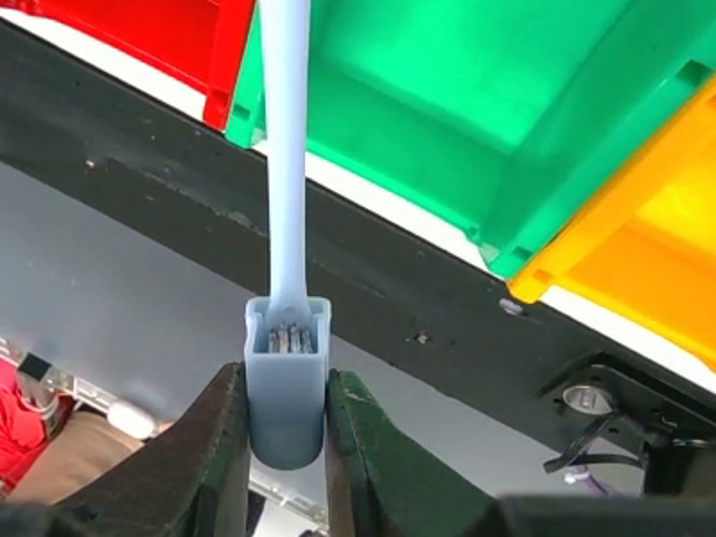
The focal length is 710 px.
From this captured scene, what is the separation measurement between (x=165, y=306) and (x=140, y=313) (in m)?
0.044

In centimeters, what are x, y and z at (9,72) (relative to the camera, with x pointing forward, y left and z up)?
(41.2, 21.0, 11.8)

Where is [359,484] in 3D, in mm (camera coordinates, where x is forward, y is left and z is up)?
(83, 0, -26)

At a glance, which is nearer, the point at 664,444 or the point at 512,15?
the point at 512,15

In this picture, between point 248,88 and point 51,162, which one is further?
point 51,162

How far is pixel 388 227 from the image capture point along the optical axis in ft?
1.308

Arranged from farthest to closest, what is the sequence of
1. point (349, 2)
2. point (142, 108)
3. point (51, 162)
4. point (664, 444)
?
point (51, 162), point (664, 444), point (142, 108), point (349, 2)

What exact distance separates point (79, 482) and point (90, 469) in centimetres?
2.5

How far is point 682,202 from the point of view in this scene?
0.311 metres

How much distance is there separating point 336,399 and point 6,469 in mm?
1038

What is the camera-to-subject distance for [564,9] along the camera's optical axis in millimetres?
267

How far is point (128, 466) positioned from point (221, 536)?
0.022 meters

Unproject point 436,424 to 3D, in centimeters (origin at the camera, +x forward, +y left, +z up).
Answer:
(55.4, -6.1, -12.2)

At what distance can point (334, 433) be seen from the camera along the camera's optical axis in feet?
0.347

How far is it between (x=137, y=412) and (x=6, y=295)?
200 mm

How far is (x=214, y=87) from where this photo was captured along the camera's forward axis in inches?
9.83

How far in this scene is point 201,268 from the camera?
1.651ft

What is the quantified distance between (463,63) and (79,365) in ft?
2.025

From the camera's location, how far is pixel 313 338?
0.424 ft

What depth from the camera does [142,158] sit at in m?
0.431

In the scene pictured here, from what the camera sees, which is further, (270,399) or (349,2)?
(349,2)

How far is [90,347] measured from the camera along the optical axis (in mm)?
710

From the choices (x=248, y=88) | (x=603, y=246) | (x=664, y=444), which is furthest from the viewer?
(x=664, y=444)
